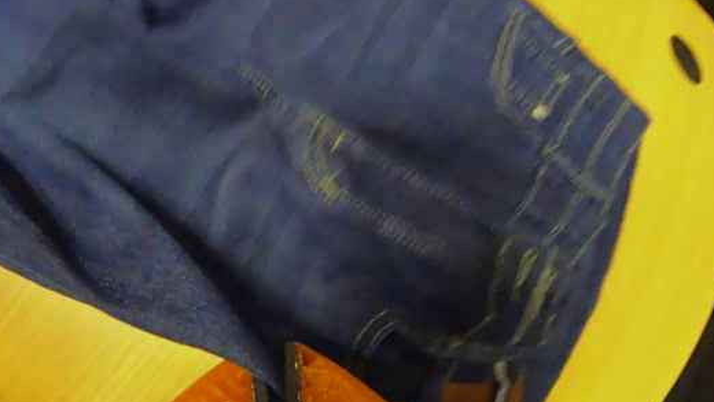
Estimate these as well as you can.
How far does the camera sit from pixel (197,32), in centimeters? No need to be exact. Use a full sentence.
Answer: From the viewpoint of this photo, pixel (197,32) is 21 cm away.
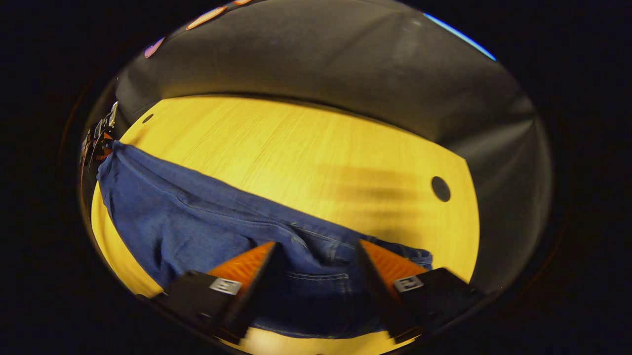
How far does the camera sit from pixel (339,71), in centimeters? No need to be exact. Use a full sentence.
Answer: From the viewpoint of this photo, pixel (339,71) is 21 cm away.
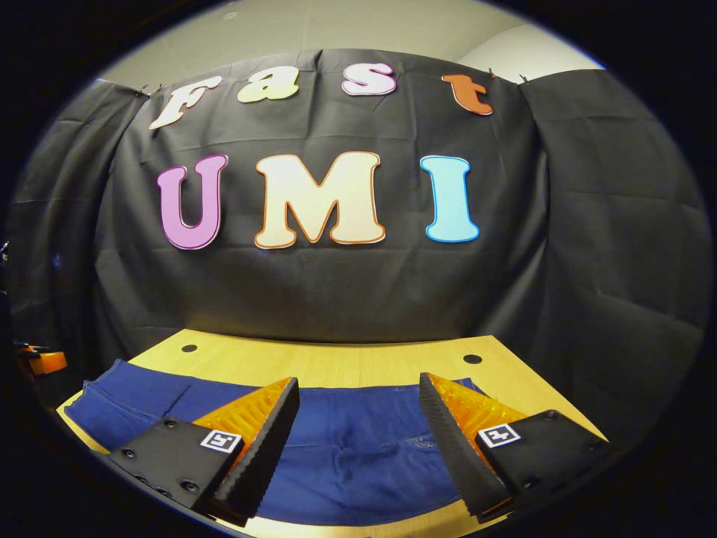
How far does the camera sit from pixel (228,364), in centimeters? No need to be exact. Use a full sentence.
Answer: From the viewpoint of this photo, pixel (228,364) is 51 cm away.
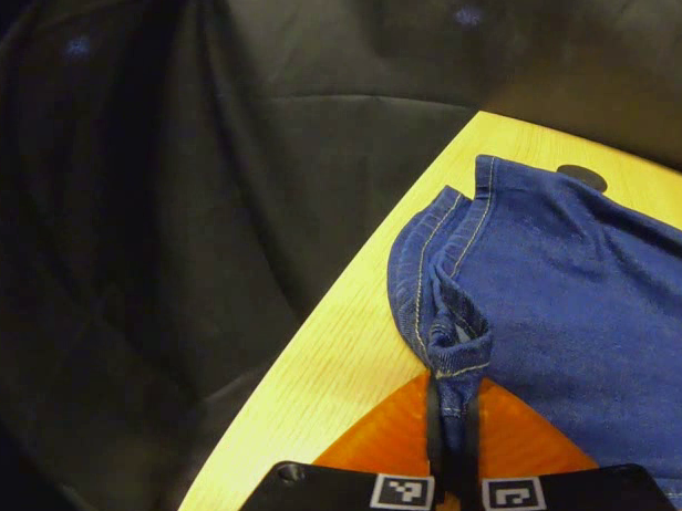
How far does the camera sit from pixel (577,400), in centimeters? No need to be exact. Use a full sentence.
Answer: From the viewpoint of this photo, pixel (577,400) is 12 cm away.
